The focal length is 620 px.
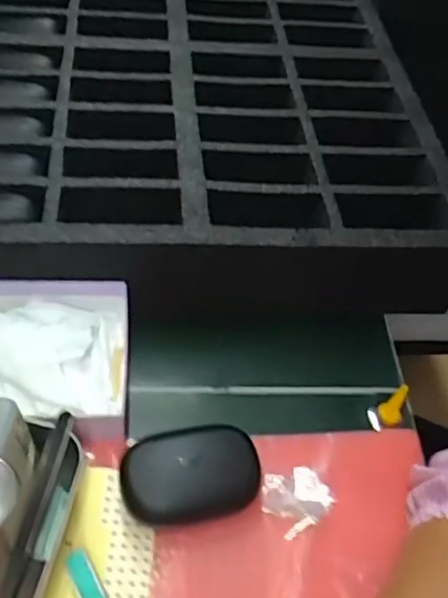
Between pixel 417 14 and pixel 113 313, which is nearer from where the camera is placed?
pixel 113 313

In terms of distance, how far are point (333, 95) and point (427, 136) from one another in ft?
0.305

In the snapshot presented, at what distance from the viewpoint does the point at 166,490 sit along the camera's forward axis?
0.368 m

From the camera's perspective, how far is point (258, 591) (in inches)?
14.32

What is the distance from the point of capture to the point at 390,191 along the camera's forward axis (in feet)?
1.648

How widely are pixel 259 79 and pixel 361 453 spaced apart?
1.162 ft

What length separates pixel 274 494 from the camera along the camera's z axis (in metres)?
0.405

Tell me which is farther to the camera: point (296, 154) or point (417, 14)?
point (417, 14)

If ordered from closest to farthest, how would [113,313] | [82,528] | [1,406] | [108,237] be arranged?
1. [1,406]
2. [82,528]
3. [108,237]
4. [113,313]

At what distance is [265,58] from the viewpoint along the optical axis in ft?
2.006

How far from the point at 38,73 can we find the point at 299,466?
404mm

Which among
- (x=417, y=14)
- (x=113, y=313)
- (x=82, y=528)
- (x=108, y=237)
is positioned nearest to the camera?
(x=82, y=528)

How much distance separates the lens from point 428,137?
21.60 inches

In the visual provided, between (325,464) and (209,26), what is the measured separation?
45.0 cm

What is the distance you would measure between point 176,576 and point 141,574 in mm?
20

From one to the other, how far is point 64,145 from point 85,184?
0.049 metres

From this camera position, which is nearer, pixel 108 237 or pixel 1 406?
pixel 1 406

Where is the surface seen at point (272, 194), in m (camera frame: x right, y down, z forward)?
(0.038, -0.081, 0.488)

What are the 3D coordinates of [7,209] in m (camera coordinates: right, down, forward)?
(-0.156, -0.064, 0.449)

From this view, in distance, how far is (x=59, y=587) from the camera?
35.6cm

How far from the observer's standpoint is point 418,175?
0.518 metres

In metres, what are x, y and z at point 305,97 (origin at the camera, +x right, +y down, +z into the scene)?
(0.073, -0.181, 0.570)

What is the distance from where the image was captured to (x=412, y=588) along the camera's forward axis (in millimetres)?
339
